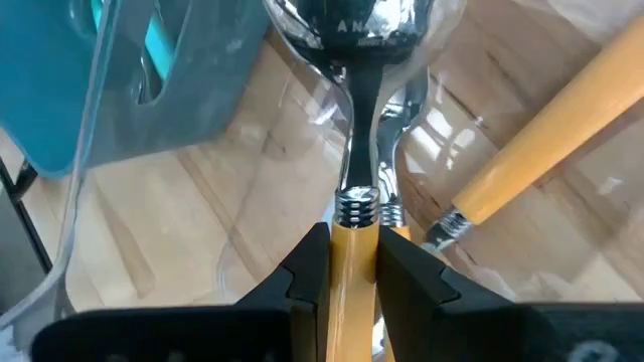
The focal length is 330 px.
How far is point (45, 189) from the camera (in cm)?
31.0
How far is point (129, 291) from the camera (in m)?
0.257
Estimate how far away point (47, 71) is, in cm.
19.5
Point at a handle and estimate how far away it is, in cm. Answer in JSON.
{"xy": [605, 89], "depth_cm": 9.9}
